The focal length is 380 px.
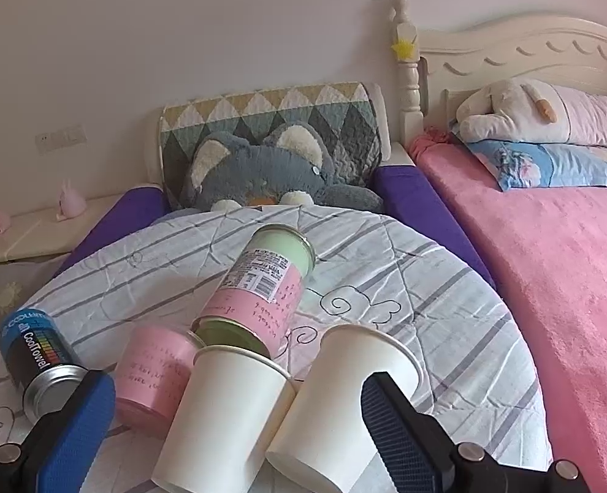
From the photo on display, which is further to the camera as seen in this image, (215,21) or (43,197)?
(43,197)

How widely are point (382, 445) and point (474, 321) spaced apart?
252 mm

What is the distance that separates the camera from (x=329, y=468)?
166mm

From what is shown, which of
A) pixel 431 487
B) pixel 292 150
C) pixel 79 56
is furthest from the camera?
pixel 79 56

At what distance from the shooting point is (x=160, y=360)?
0.771ft

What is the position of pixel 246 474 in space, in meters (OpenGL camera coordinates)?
(-0.027, -0.124, -0.178)

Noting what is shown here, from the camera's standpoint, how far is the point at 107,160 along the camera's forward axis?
4.325ft

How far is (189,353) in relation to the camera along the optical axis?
25.1 cm

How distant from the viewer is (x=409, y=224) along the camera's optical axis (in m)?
0.761

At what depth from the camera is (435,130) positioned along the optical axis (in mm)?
1225

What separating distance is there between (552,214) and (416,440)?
0.908 metres

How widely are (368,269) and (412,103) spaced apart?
0.979m

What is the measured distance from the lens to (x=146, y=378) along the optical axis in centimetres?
22.2

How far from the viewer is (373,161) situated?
3.549 feet

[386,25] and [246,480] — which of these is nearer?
[246,480]

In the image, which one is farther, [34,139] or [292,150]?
[34,139]

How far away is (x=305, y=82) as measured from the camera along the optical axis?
3.912 ft

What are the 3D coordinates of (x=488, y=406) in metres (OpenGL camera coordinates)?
(0.140, -0.111, -0.235)

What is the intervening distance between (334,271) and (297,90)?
90.6cm

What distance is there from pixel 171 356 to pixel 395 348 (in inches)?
5.82

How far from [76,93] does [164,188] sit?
58.2cm

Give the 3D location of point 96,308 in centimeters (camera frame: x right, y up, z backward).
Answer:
(-22.9, -6.8, -37.3)

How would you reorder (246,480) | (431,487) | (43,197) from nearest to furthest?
(431,487) < (246,480) < (43,197)
